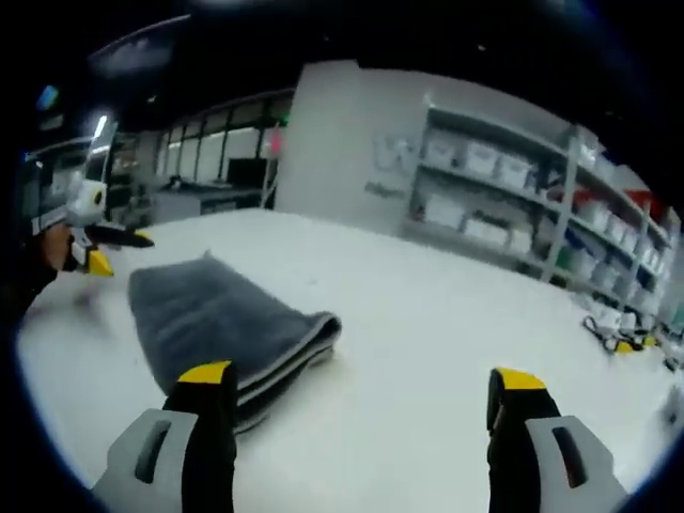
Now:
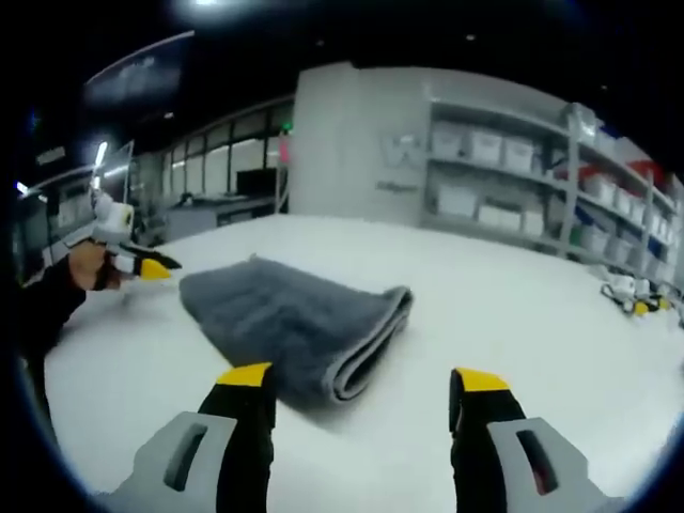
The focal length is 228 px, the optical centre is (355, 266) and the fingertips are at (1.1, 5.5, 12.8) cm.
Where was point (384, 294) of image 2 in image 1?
[312, 317]
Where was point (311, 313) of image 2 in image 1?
[230, 328]
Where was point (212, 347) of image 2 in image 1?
[140, 350]
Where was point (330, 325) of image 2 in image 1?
[241, 346]
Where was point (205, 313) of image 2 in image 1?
[138, 313]
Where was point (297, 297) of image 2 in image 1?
[226, 307]
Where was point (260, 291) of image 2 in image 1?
[195, 295]
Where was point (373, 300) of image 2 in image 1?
[297, 323]
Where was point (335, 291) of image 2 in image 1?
[266, 305]
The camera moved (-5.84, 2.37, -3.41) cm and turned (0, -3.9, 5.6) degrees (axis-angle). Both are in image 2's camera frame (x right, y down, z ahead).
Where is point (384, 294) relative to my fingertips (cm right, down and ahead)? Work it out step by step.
In image 1: (312, 317)
Lens distortion: small
Corrected for the turn = (312, 317) rotated by (0, 3.9, -5.6) degrees = (333, 320)
Disparity in x = 333 - 384 = -51 px
Pixels from centre = 333 - 355 = -22 px
Depth = (focal length · move right - pixels from centre · move ahead) / disparity = (228 · (-5.84) - (-22) · (-3.41)) / (-51) = (-1331.52 - 75.02) / (-51) = -1406.54 / (-51) = 27.6 cm
Right of the camera = (x - centre x) · depth / focal length = (384 - 355) · 27.6 / 228 = 3.5 cm
Down from the camera = (y - centre y) · depth / focal length = (294 - 266) · 27.6 / 228 = 3.4 cm
Offset = (right, down, depth) - fingertips = (3.5, 3.4, 27.6) - (1.1, 5.5, 12.8) = (2.4, -2.1, 14.8) cm
If I closed now, would that point be between the fingertips? no
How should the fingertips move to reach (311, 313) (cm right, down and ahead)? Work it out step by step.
In image 1: (230, 328)
Lens distortion: too large to triangulate
Depth ≈ 24.0 cm
Right of the camera ≈ -4.7 cm
Down from the camera ≈ 5.1 cm
Offset = (right, down, depth) - fingertips = (-4.7, 5.1, 24.0) - (1.1, 5.5, 12.8) = (-5.8, -0.4, 11.2) cm
If I closed now, would that point be between the fingertips? no
